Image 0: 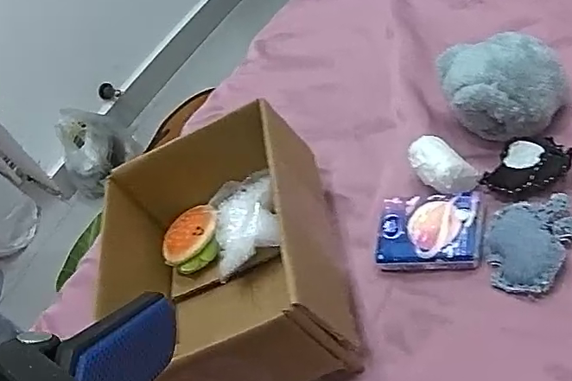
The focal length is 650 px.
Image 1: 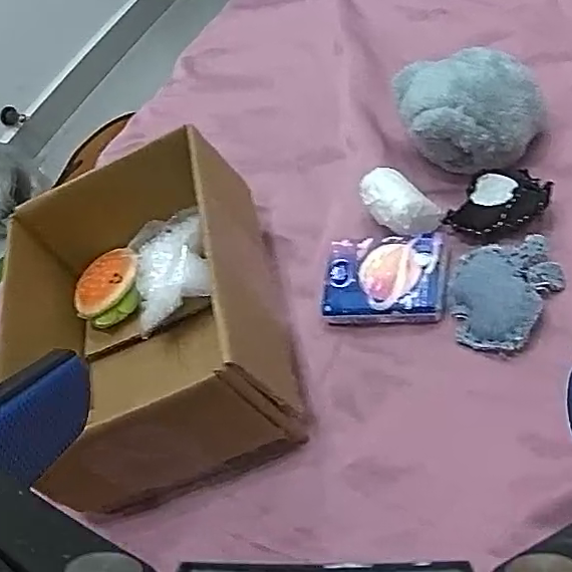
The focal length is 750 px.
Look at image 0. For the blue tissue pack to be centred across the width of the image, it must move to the left.
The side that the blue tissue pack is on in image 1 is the right.
